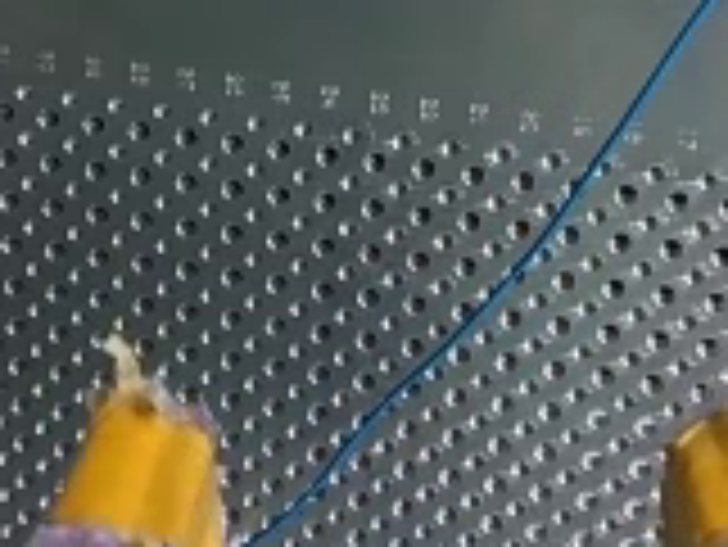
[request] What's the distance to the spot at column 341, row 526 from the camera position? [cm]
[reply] Around 62 cm.
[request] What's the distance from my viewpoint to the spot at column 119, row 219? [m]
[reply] Around 0.58 m.
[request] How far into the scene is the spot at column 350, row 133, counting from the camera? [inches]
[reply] Somewhere near 21 in.
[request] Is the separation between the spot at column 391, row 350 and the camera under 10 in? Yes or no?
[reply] No
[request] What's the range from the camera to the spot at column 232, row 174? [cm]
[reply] 56 cm.
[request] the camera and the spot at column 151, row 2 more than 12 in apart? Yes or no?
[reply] Yes
